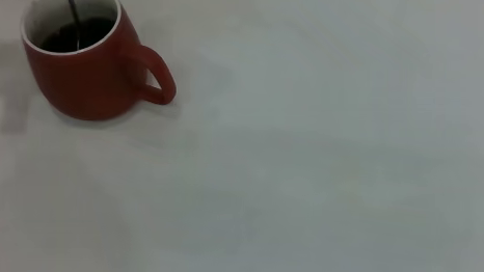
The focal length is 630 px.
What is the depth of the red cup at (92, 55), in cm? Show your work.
Actual span ≈ 9.1 cm
Edge pixels: (38, 83), (136, 34)
Span in pixels = √((136 - 38)² + (83 - 34)²) = 110 px
Distance from the camera = focal length · actual span / span in pixels = 630 · 9.1 / 110 = 52.1 cm
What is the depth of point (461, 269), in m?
0.499
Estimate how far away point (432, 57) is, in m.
0.606
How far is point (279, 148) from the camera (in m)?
0.553
